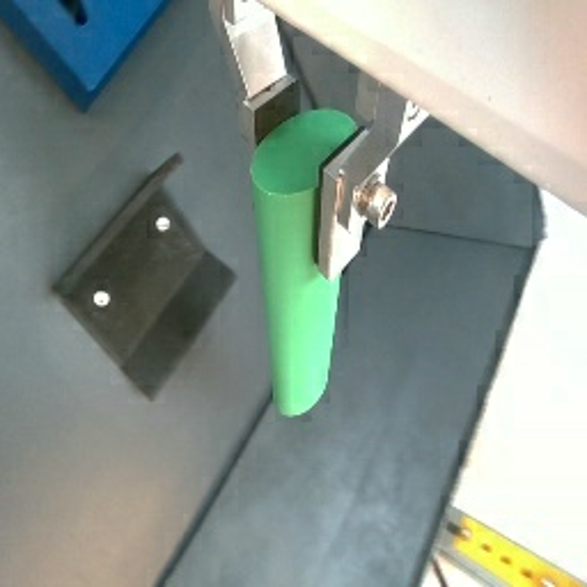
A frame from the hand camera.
I'm trying to figure out if point (99, 230) or point (299, 324) is closer to the camera. Which? Answer in a sentence. That's point (299, 324).
Need to know if point (303, 239) is further from the camera than point (310, 535). (yes/no) No.
Please report the distance between the lens and point (310, 191). Tell me briefly. Roughly 5 inches from the viewpoint.
Of point (335, 235) and point (230, 120), which has the smaller depth? Answer in a sentence. The nearer one is point (335, 235).
